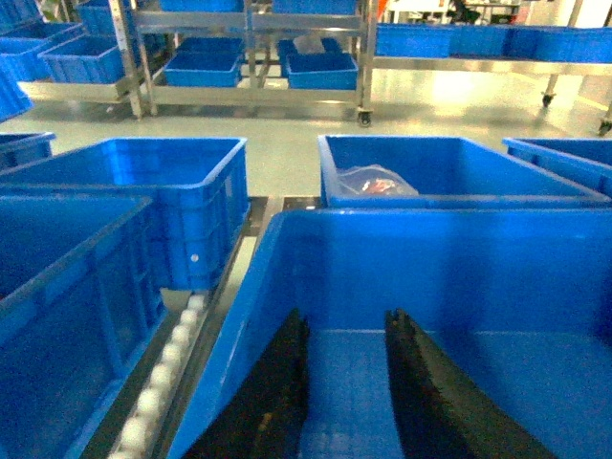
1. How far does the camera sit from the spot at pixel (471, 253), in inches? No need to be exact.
17in
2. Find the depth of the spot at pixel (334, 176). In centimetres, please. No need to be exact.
57cm
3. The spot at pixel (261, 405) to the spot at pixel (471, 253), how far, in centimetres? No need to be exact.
42cm
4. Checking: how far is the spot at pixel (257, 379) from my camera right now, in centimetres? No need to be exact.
7cm
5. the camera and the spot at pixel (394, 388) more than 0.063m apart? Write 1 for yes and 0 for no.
1
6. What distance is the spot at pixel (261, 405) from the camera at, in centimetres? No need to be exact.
7cm
